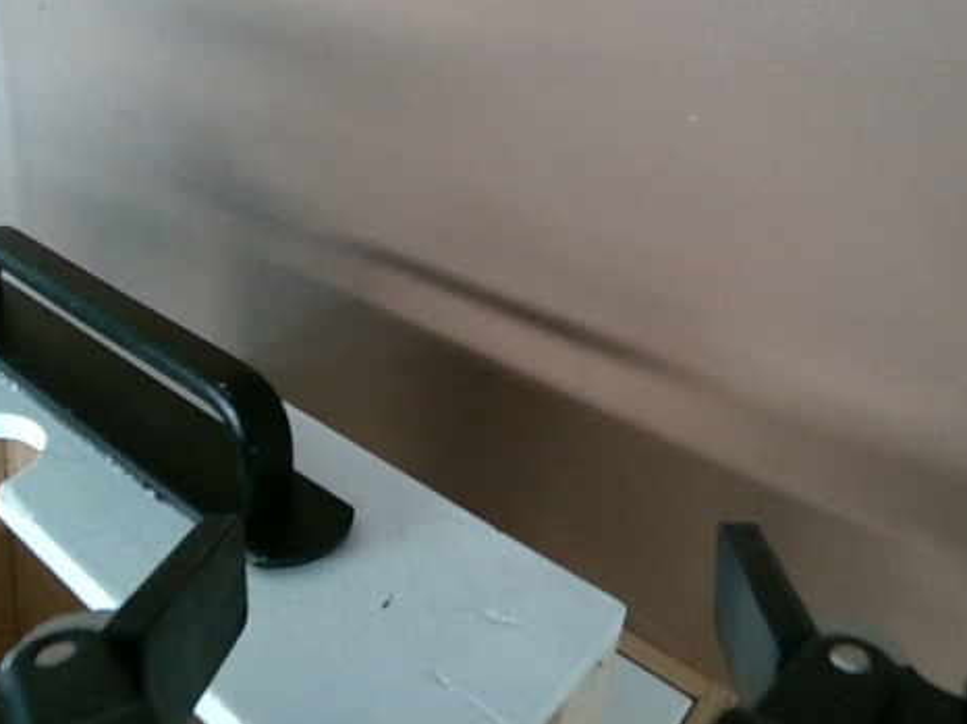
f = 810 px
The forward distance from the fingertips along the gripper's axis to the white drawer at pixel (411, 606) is 0.013 metres.
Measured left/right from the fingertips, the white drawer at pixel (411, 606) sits 0.018 metres to the left.
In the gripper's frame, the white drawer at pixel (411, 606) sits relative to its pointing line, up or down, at 0.023 metres down.
